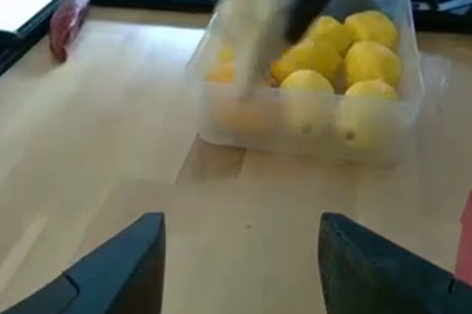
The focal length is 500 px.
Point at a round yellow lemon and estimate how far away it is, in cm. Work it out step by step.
Pixel: (373, 64)
Edges: (345, 62), (399, 64)
Apparent span = √((399 − 345)² + (64 − 62)²) = 54 px
Actual span ≈ 4.7 cm
Depth = focal length × actual span / apparent span = 500 × 4.7 / 54 = 43.5 cm
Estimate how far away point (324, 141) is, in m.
0.409
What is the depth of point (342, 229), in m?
0.095
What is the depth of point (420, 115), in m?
0.458
